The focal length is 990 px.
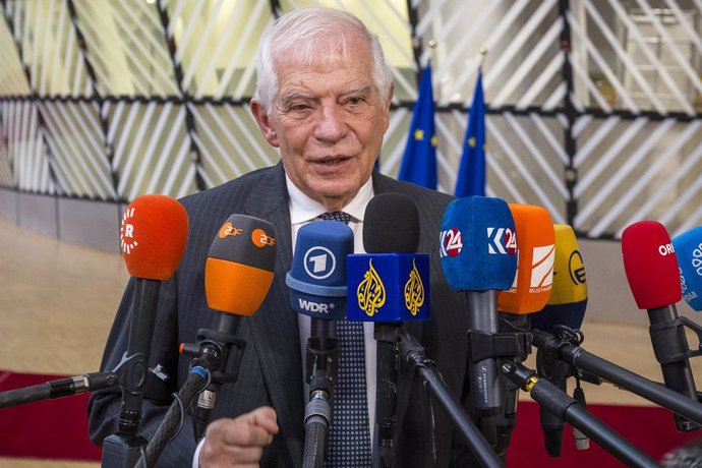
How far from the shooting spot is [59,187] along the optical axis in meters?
13.0

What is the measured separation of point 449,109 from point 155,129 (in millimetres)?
3882

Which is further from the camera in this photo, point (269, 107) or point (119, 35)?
point (119, 35)

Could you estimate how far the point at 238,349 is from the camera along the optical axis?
1270 mm

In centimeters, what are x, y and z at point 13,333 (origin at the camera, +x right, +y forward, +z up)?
(-259, 764, -76)

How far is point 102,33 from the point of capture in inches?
444

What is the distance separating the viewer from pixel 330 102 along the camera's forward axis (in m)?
1.78

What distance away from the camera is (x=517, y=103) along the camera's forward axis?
877cm

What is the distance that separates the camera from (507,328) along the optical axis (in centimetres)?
138

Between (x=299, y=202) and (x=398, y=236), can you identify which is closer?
(x=398, y=236)

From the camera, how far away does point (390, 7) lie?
9.03 metres

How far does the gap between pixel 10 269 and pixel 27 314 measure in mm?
2743

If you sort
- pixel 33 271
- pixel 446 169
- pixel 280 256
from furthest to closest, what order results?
pixel 33 271 > pixel 446 169 > pixel 280 256

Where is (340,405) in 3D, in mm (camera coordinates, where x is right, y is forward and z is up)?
(-19, 1746, -301)

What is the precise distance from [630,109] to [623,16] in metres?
0.77

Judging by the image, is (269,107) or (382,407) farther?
(269,107)

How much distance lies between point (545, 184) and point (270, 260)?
25.2 feet

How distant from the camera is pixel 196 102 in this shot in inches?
419

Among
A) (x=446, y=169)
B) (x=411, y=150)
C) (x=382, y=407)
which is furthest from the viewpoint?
(x=446, y=169)

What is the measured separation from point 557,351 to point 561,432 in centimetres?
19

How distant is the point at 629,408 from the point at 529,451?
1.12 m

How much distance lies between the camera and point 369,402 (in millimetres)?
1748

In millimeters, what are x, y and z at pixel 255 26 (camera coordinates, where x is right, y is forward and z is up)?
(-967, 10102, 2104)
